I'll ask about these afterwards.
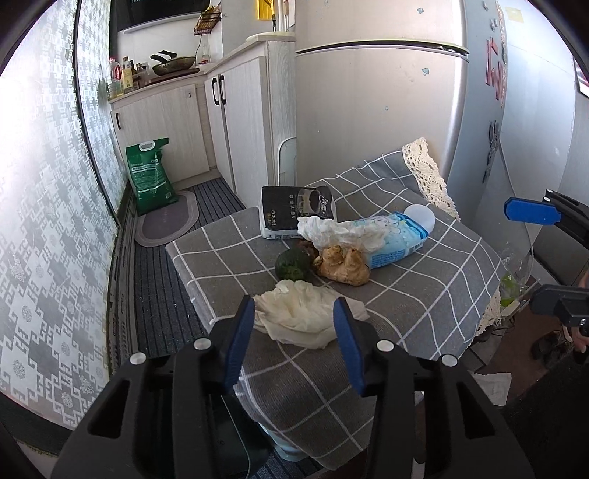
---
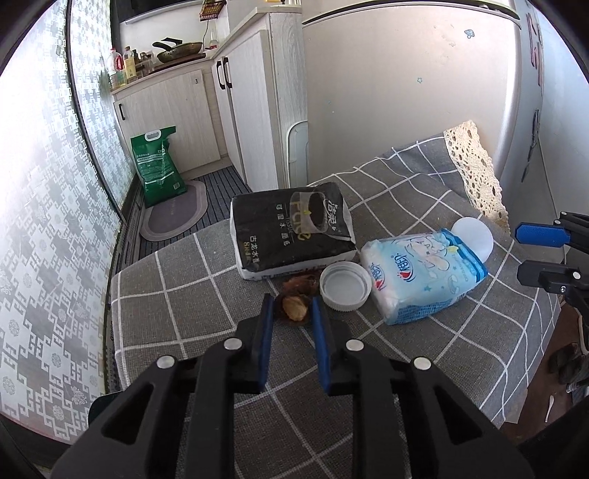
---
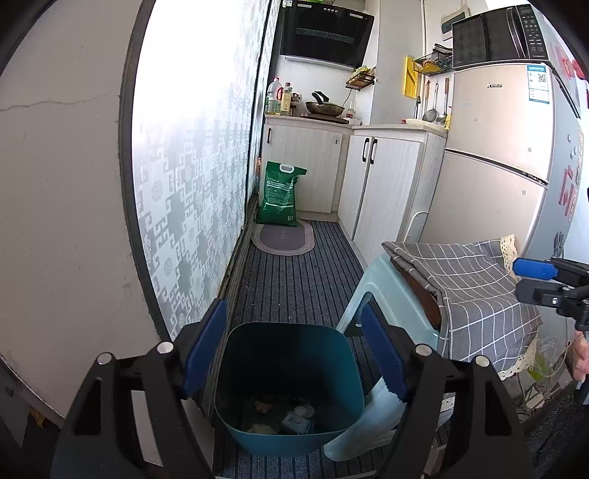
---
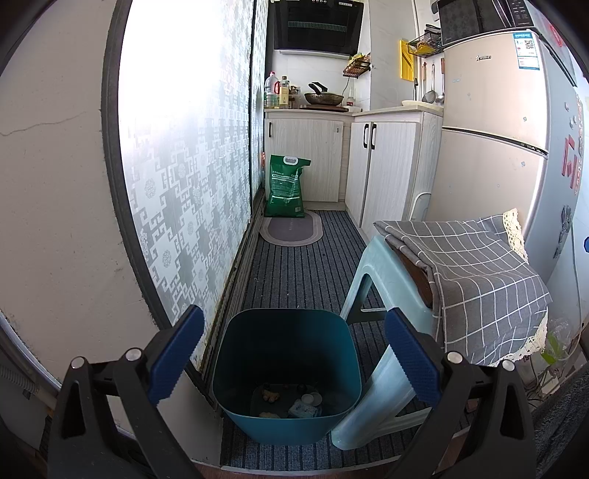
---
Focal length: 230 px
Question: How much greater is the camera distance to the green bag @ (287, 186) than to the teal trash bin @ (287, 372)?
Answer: about 94 centimetres

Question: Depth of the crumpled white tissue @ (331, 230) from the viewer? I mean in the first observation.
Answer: about 18 centimetres

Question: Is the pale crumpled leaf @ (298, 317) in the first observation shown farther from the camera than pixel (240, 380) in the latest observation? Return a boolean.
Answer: false

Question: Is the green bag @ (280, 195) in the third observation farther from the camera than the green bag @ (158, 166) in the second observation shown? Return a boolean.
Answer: true

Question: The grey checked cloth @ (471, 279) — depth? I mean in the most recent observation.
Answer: about 21 centimetres

